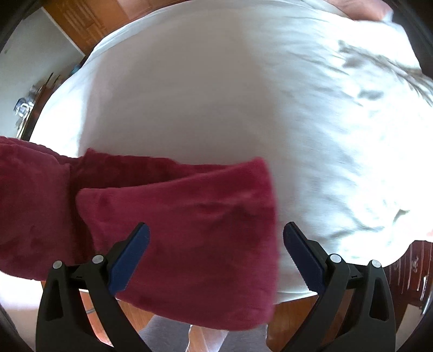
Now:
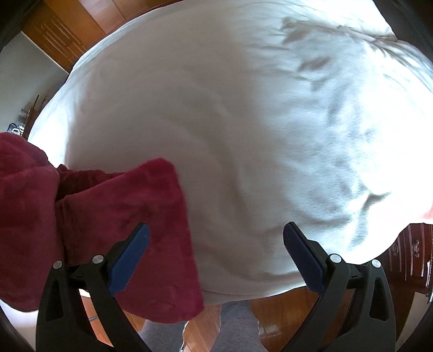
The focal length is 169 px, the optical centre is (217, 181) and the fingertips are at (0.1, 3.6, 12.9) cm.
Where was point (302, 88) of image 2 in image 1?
[362, 115]
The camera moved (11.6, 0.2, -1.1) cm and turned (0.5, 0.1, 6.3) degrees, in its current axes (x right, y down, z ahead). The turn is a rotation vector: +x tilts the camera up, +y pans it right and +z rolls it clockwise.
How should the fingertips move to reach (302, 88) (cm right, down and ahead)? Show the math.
Match in image 1: (362, 115)
Lens distortion: too large to triangulate
Estimated depth ≈ 21.9 cm
Right of the camera ≈ 14.1 cm
Down from the camera ≈ -15.2 cm
Offset = (right, down, depth) - fingertips = (14.1, -15.2, 21.9) - (0.1, 3.6, 12.9) = (14.0, -18.8, 9.0) cm
Would the fingertips close on that exact spot? no
